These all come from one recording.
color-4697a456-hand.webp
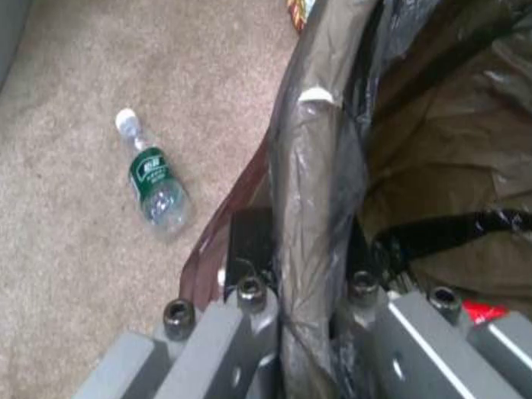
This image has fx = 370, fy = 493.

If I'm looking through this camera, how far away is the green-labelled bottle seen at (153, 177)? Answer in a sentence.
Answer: From where the picture was taken, the green-labelled bottle seen at (153, 177) is about 20.9in away.
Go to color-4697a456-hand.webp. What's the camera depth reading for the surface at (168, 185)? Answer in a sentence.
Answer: From the look of it, the surface at (168, 185) is 21.0in from the camera.
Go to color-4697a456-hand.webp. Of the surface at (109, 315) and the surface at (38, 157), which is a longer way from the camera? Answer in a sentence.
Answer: Given the surface at (109, 315) and the surface at (38, 157), the farther one from the lens is the surface at (38, 157).
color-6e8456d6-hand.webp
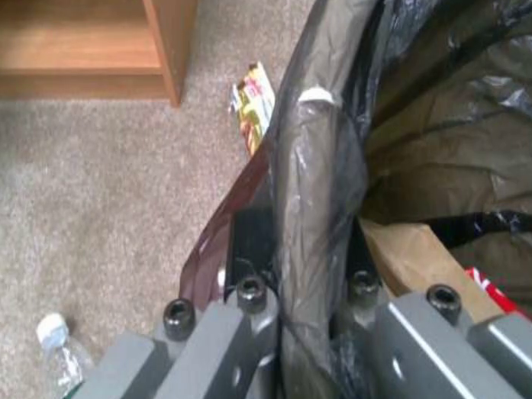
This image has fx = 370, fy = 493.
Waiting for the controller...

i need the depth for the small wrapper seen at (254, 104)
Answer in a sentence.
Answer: The distance between the lens and the small wrapper seen at (254, 104) is 24.1in.
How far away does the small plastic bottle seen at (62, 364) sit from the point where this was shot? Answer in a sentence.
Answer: From the lens, the small plastic bottle seen at (62, 364) is about 19.6in away.
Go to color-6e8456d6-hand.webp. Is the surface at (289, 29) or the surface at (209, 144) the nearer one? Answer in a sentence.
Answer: Of the surface at (289, 29) and the surface at (209, 144), the shallower in depth is the surface at (209, 144).
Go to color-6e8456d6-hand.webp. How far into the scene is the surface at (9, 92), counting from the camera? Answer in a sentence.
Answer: The distance between the camera and the surface at (9, 92) comes out to 26.3in.
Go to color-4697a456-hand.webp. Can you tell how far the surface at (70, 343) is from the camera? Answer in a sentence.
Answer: Relative to the camera, the surface at (70, 343) sits at a depth of 20.1in.
